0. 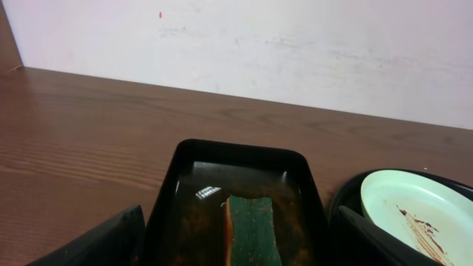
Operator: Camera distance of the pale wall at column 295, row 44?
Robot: Around 54.3 centimeters.
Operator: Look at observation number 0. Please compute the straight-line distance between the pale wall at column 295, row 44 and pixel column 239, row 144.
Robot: Around 31.5 centimeters.
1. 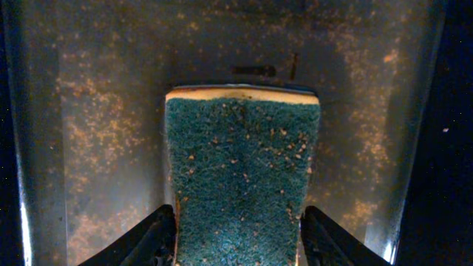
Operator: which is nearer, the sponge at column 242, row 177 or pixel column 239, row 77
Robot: The sponge at column 242, row 177.
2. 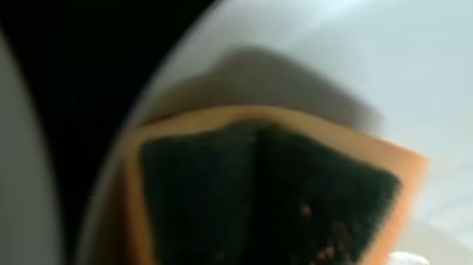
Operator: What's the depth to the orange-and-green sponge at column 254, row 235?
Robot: Around 8.2 centimeters.
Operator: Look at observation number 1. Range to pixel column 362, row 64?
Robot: Around 10.2 centimeters.
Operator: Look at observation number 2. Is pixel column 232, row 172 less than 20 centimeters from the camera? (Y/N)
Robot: Y.
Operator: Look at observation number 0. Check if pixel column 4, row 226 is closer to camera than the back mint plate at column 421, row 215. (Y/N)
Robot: Y.
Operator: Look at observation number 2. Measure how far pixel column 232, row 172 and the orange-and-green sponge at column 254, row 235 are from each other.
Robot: Around 1.1 centimeters.
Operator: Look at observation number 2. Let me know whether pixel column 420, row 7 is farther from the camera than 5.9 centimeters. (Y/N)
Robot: Y.
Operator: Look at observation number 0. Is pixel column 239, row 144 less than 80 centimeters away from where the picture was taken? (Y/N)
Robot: Y.
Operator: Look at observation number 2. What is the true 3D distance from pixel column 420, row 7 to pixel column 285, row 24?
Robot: Around 2.9 centimeters.
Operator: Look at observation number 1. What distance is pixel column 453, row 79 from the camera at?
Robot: Around 9.2 centimeters.
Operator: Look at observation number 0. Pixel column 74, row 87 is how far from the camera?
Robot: Around 53.8 centimeters.
